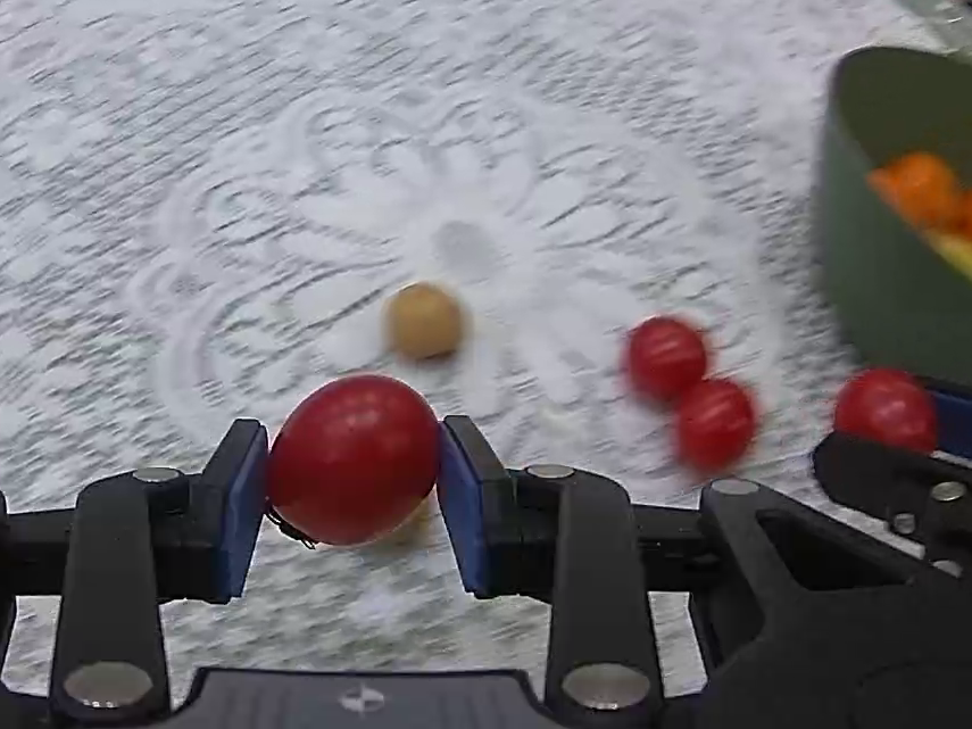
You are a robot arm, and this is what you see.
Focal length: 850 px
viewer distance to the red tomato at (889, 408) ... 17 centimetres
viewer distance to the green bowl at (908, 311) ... 24 centimetres
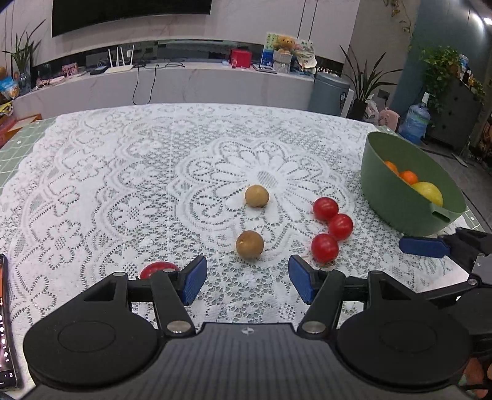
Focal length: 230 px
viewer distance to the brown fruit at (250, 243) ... 21 centimetres
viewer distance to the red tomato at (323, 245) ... 22 centimetres
